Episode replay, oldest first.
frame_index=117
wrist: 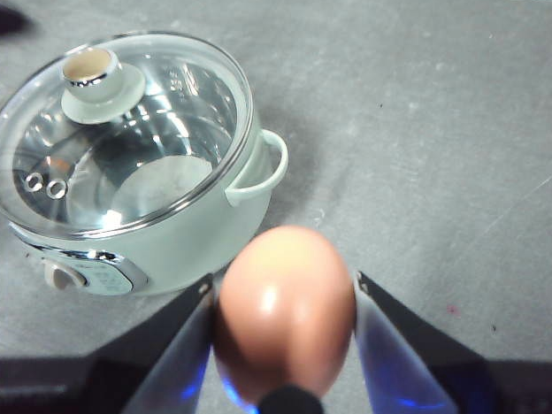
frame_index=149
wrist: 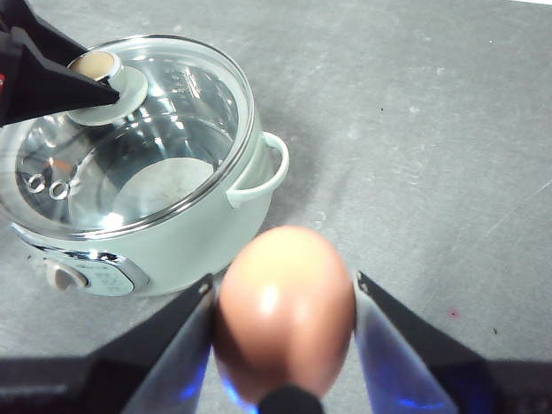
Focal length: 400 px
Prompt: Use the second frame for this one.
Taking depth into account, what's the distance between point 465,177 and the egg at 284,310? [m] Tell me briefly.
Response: 0.413m or so.

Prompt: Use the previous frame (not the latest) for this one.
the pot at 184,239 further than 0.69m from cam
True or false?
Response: false

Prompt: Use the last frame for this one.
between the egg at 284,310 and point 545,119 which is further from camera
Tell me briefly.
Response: Point 545,119, I'd say.

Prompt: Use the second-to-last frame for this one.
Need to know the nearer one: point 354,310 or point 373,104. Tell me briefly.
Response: It's point 354,310.

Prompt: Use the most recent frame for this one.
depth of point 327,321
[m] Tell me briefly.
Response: I'd estimate 0.104m.

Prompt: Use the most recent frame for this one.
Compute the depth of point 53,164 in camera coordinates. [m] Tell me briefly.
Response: 0.418m.

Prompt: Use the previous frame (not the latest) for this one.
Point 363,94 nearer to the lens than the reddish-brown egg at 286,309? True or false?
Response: false

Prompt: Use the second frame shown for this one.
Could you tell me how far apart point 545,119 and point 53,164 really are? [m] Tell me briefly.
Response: About 0.565m.

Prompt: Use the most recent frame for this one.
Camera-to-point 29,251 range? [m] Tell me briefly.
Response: Looks like 0.456m.

